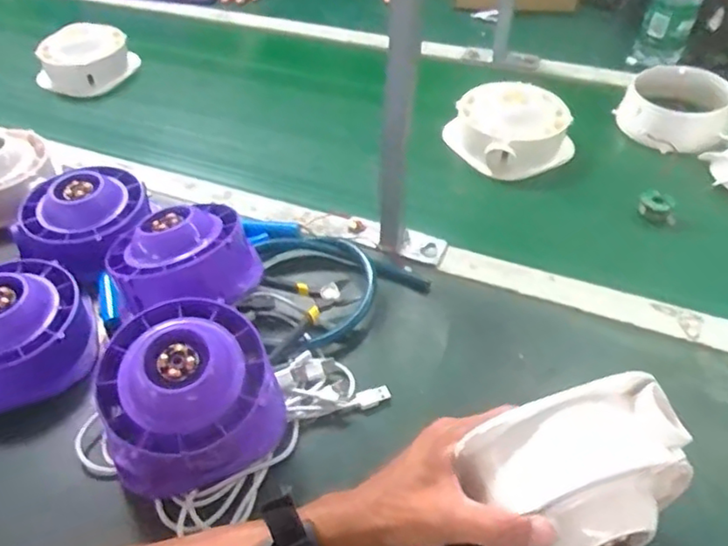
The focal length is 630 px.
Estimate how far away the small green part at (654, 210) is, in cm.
69.6
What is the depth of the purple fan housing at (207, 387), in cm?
50.0
